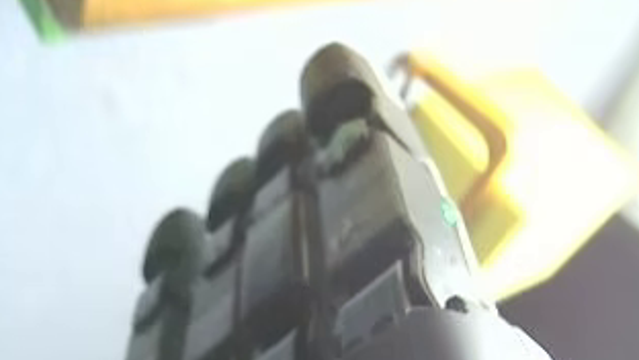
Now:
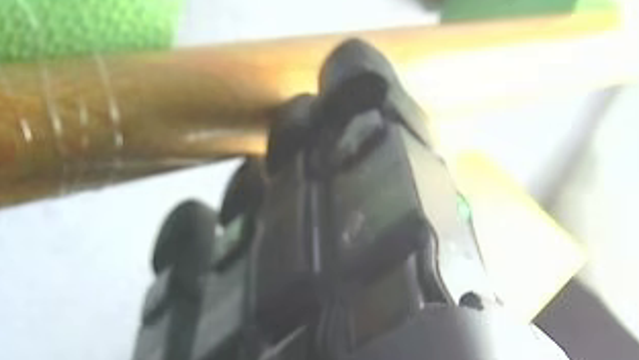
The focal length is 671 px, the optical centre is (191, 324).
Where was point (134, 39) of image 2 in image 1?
out of view
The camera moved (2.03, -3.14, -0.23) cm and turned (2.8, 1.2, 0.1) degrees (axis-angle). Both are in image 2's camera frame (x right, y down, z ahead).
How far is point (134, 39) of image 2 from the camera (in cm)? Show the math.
Same point in image 1: out of view, so can't triangulate
Depth by eye ≈ 16.4 cm
